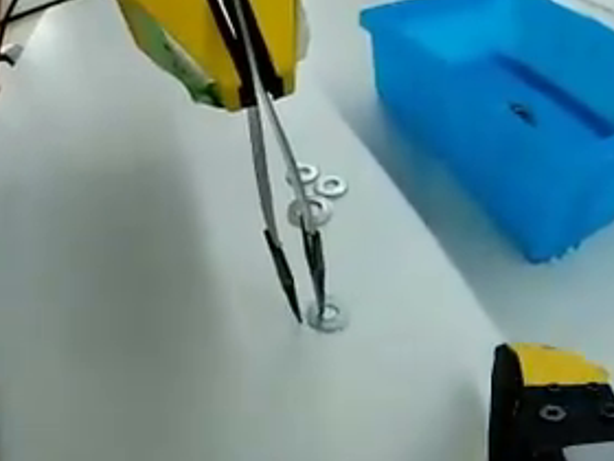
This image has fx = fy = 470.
how far between the spot at pixel column 299, row 301 and the spot at pixel column 417, row 422
(1) 6.4cm
(2) 12.2cm
(3) 3.4cm
(4) 1.8cm
1

how far between the spot at pixel column 424, row 317 and the spot at pixel column 84, row 152
(1) 13.4cm
(2) 22.6cm
2

how far between the spot at pixel column 582, row 126 and the spot at pixel column 84, row 429
(1) 58.8cm
(2) 27.3cm
2

Determine whether the spot at pixel column 582, row 126 or the spot at pixel column 424, row 317 is closer to the camera.
(1) the spot at pixel column 582, row 126
(2) the spot at pixel column 424, row 317
2

